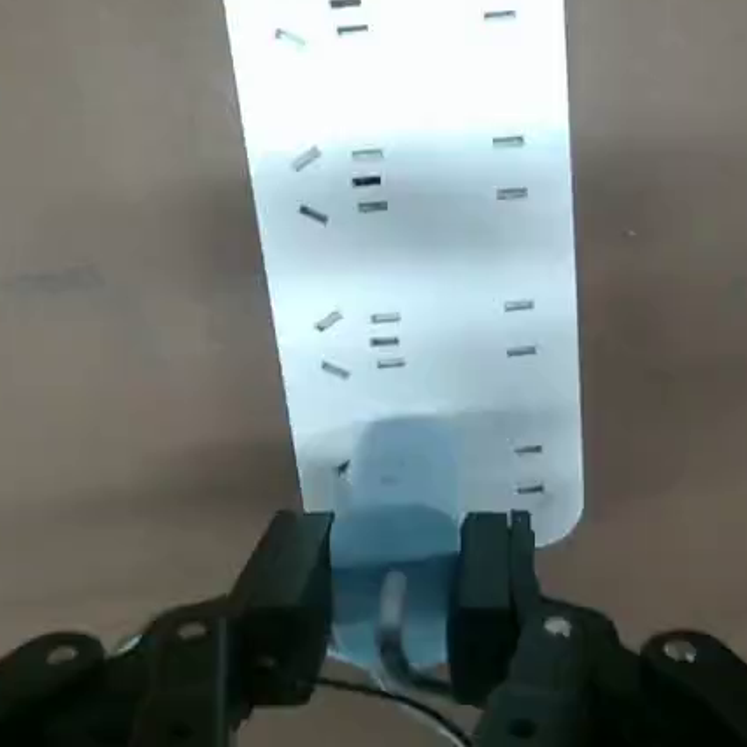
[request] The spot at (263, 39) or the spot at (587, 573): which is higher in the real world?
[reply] spot at (263, 39)
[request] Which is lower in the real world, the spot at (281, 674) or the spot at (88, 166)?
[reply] spot at (88, 166)
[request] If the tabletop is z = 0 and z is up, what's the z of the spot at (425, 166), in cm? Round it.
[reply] 2
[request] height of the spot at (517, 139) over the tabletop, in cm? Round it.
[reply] 2
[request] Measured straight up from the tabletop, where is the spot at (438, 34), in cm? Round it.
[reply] 2
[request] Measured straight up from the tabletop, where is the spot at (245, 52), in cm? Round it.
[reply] 2
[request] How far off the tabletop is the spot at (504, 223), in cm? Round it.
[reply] 2
